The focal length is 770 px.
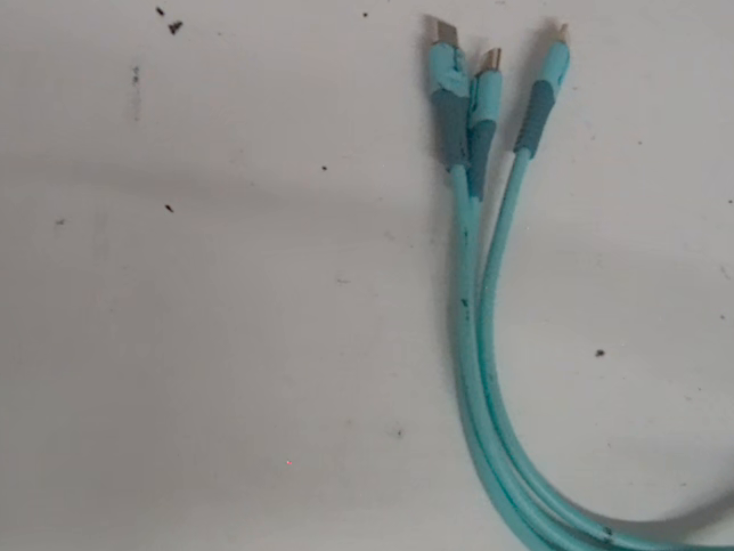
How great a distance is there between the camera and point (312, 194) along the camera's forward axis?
18.7 centimetres

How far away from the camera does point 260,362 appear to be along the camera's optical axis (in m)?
0.174

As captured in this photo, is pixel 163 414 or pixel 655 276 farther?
pixel 655 276

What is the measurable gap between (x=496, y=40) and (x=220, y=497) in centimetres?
13.2

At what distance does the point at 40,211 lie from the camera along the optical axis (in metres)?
0.169

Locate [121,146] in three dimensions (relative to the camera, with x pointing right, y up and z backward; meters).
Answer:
(-0.059, 0.028, -0.177)

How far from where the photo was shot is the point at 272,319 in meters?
0.177

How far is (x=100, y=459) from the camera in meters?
0.159

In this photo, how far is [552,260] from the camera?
0.199m

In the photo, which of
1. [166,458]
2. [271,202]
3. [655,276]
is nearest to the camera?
[166,458]

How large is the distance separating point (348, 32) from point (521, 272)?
73 millimetres

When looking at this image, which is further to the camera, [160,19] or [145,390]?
[160,19]

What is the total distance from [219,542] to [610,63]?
15.6cm

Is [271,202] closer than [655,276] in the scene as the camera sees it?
Yes

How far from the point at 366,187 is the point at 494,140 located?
37mm

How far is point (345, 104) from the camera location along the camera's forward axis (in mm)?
195

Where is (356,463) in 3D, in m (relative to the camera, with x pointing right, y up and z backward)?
(-0.003, -0.040, -0.174)

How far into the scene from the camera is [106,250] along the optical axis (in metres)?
0.170

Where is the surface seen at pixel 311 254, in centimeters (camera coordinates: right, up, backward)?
(-1.4, 0.5, -18.3)

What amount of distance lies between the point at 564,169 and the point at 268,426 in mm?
100

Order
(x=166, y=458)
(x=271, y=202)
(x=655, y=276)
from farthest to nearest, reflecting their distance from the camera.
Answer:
(x=655, y=276), (x=271, y=202), (x=166, y=458)

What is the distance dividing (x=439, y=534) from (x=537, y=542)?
2.2cm

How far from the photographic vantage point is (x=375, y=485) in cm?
17.3
